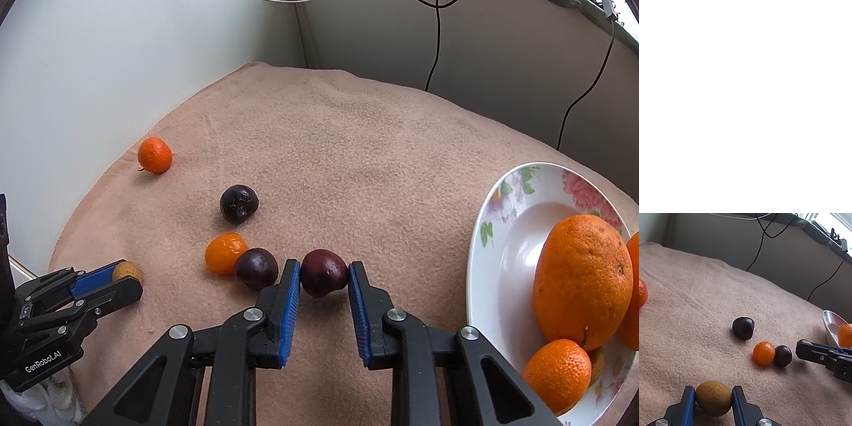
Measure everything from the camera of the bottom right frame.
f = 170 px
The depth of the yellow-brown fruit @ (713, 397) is 10.1 cm.
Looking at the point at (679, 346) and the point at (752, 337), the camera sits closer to the point at (679, 346).
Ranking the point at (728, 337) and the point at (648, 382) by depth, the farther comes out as the point at (728, 337).
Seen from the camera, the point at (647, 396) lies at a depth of 9.6 cm.
